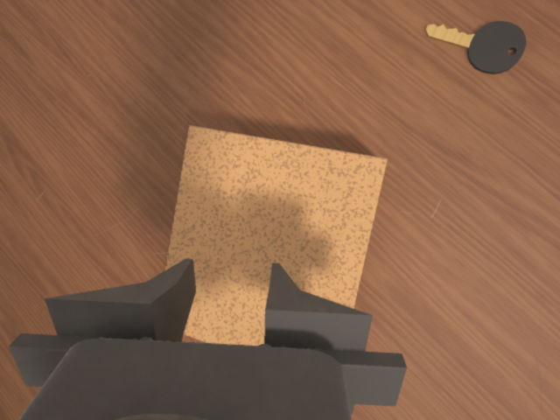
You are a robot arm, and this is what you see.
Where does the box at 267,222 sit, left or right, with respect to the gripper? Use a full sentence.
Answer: The box at 267,222 lies to the gripper's right.
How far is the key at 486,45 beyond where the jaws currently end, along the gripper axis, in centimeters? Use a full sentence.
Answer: Along where the gripper points, the separation between its tips and the key at 486,45 is 9.2 centimeters.
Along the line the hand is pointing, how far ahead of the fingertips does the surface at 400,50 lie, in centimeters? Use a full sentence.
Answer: The approach-axis offset between the TCP and the surface at 400,50 is 10.7 centimeters.
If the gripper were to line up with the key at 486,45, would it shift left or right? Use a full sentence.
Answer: Compared with the jaws, the key at 486,45 is off to the right.
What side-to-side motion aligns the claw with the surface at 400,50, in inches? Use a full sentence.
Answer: The side offset from the fingertips to the surface at 400,50 works out to 3.4 inches right.
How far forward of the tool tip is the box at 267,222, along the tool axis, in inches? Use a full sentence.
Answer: In the gripper's forward direction, the gap from the tips to the box at 267,222 measures 1.7 inches.
